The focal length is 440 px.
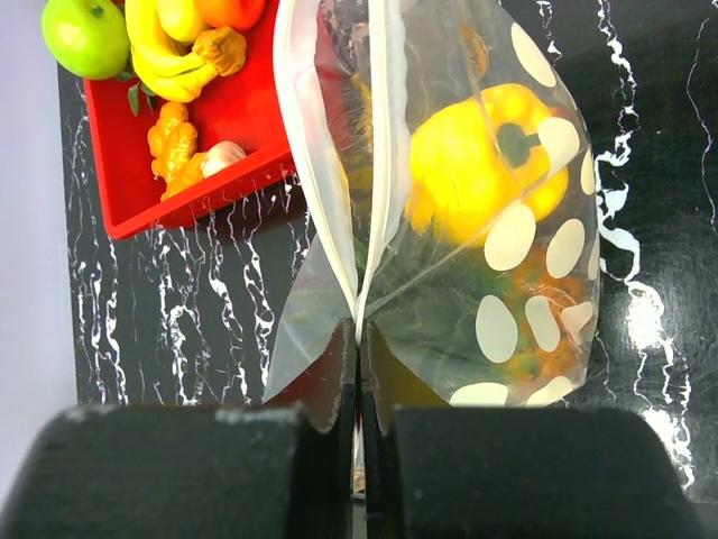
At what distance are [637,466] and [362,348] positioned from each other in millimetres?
89

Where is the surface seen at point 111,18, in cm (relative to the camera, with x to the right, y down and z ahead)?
(-25.5, -25.8, 43.9)

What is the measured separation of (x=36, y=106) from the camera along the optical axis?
66.1 cm

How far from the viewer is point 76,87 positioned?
0.640 m

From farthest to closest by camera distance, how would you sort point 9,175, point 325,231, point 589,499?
point 9,175, point 325,231, point 589,499

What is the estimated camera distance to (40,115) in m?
0.665

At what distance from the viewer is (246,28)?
1.423ft

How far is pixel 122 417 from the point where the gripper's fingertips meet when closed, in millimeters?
117

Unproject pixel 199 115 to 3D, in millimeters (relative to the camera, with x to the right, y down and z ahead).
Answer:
(-187, -181, 498)

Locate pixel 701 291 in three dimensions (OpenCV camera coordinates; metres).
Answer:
(0.213, 0.011, 0.274)

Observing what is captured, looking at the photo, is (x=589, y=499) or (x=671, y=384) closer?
(x=589, y=499)

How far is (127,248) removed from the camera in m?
0.578

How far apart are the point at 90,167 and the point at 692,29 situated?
69.2 centimetres

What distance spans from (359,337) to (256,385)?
367 mm

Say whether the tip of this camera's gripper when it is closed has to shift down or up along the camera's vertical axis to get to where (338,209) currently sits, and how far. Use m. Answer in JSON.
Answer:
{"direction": "up", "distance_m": 0.039}

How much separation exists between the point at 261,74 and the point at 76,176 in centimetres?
37.4

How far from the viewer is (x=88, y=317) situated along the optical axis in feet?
2.056

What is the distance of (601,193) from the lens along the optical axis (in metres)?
0.301

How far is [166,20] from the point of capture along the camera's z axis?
0.437m

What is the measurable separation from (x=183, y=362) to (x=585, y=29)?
20.09 inches

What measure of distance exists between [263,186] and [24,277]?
43.7 centimetres

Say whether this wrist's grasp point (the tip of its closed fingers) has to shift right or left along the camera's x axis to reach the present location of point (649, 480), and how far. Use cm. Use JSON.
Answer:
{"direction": "right", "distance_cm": 2.2}

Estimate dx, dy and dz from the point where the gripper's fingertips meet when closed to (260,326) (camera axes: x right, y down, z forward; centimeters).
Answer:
(-10.6, 3.5, 31.0)

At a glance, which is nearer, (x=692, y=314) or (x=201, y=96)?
(x=692, y=314)

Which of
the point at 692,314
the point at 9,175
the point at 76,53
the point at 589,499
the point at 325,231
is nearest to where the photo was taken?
the point at 589,499

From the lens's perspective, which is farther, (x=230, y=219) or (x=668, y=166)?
(x=230, y=219)

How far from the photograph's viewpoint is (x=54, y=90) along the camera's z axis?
68.0 centimetres
